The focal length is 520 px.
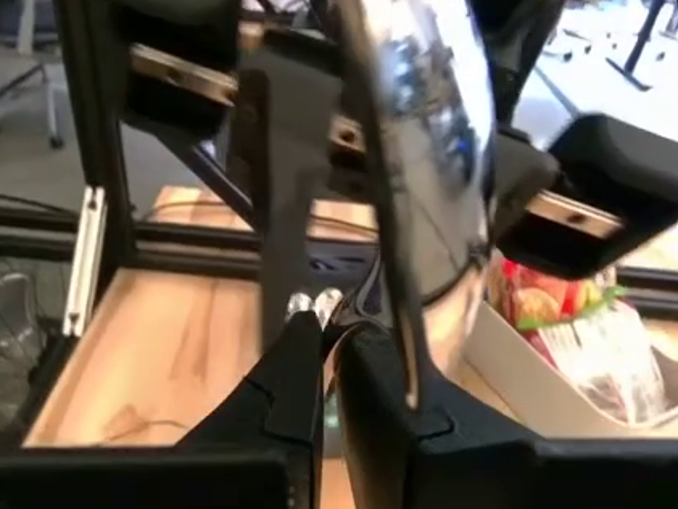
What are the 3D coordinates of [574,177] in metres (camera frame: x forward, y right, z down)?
(0.174, 0.074, -0.024)

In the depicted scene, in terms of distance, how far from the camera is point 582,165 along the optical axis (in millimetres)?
165

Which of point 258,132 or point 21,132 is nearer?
point 258,132

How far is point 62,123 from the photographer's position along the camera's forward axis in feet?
8.764

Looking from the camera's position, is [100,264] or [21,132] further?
[21,132]

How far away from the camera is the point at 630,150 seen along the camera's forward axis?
15.6cm

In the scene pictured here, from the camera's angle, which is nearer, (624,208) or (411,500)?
(411,500)

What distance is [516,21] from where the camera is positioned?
15.3 centimetres

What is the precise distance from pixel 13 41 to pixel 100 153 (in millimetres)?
2523

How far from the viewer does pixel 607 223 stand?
17.8 cm

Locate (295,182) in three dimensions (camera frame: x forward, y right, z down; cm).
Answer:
(14.1, -1.2, -1.9)

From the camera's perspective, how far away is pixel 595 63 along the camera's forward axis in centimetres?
428.6

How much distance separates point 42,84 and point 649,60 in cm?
440.3

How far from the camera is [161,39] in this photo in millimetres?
160

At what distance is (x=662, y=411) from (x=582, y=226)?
1.143 ft

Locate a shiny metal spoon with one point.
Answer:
[429, 102]

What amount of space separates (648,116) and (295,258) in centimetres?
391.0

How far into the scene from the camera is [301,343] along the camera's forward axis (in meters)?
0.089
